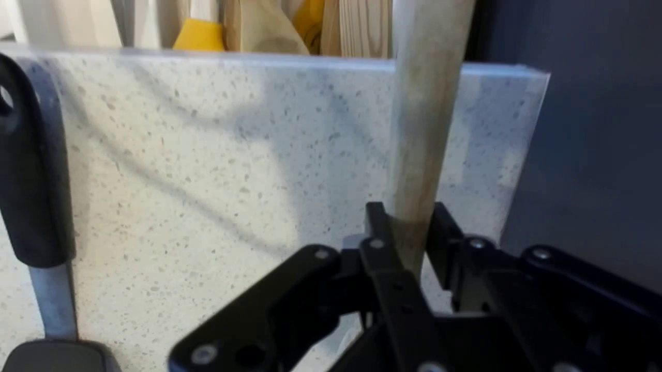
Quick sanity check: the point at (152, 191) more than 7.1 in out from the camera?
Yes

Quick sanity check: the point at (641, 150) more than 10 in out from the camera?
No

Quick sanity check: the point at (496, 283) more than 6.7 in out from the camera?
No

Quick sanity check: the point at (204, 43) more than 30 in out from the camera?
No

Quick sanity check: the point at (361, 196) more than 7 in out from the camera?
Yes

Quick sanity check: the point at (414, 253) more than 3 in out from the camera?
Yes

